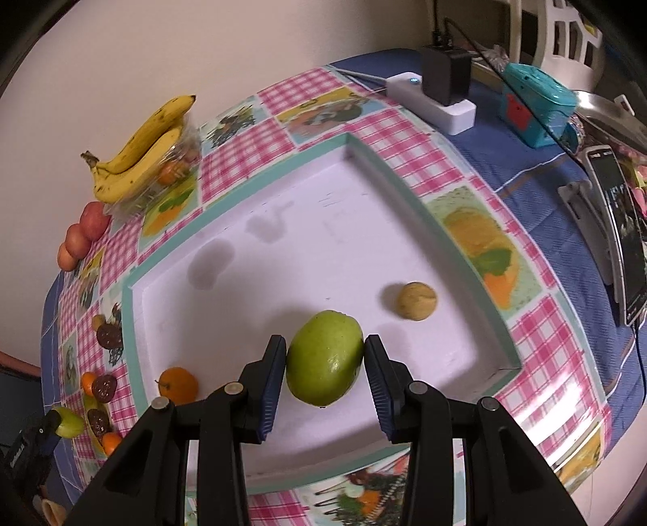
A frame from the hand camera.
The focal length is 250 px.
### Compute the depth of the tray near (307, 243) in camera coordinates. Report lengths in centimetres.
roughly 19.8 cm

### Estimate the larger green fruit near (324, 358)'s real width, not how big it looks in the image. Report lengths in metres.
roughly 0.035 m

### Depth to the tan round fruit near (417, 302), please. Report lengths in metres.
roughly 0.140 m

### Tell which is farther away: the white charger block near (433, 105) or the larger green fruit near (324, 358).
the white charger block

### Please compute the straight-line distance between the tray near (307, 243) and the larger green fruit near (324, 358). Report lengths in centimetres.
roughly 11.2 cm

